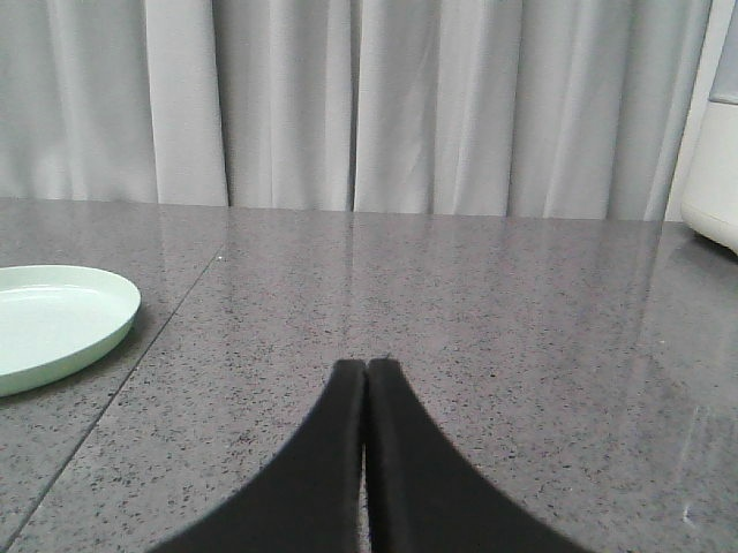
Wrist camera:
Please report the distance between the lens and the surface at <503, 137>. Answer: 0.733 m
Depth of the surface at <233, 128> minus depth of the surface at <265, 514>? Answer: 0.682 m
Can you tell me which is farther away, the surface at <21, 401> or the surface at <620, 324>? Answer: The surface at <620, 324>
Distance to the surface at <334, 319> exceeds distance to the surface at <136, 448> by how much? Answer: 0.146 m
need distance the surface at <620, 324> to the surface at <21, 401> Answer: 0.415 m
